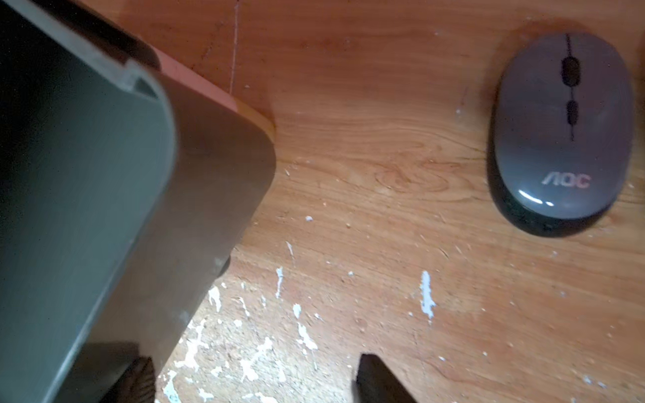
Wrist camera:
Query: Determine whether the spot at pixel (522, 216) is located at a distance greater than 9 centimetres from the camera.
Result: Yes
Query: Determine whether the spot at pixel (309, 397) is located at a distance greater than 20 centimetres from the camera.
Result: Yes
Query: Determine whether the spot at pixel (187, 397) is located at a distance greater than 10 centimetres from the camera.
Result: Yes
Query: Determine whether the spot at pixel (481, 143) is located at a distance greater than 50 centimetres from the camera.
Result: No
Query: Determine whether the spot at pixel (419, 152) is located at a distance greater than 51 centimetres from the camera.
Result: No
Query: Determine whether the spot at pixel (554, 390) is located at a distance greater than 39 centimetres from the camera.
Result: No
